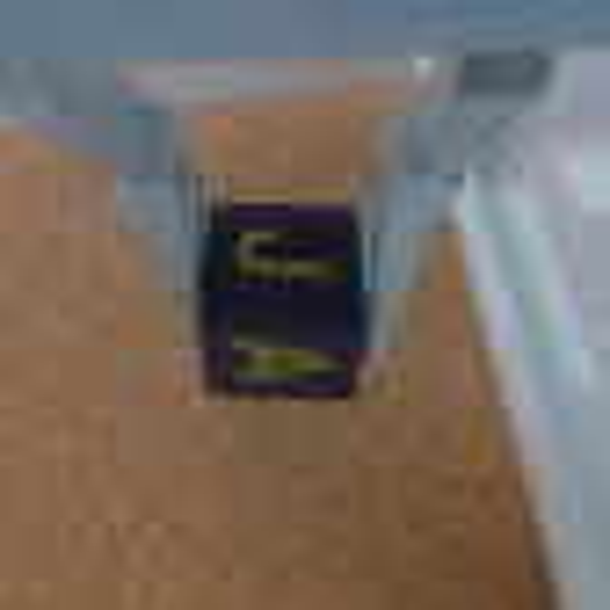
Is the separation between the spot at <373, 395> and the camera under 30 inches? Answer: yes
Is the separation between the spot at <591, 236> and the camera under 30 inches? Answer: yes
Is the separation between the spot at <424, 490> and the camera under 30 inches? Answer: yes
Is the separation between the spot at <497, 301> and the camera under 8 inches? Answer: no
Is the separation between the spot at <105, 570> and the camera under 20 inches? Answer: yes
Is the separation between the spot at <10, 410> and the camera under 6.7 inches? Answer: no
